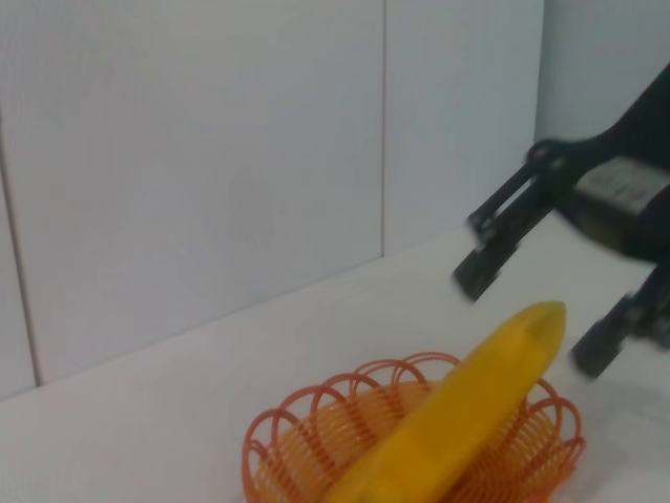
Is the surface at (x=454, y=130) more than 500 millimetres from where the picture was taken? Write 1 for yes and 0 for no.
1
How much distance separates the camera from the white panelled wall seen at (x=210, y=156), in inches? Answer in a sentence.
Along the camera's viewing axis, the white panelled wall seen at (x=210, y=156) is 20 inches out.
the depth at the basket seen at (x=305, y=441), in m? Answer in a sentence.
Measured from the camera, the basket seen at (x=305, y=441) is 0.31 metres away.
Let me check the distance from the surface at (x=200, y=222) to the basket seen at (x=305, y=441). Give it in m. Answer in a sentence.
The basket seen at (x=305, y=441) lies at a distance from the surface at (x=200, y=222) of about 0.24 metres.
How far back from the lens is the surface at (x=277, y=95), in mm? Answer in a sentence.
From the lens, the surface at (x=277, y=95) is about 532 millimetres away.
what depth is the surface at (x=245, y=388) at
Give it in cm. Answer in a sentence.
The surface at (x=245, y=388) sits 44 centimetres from the camera.
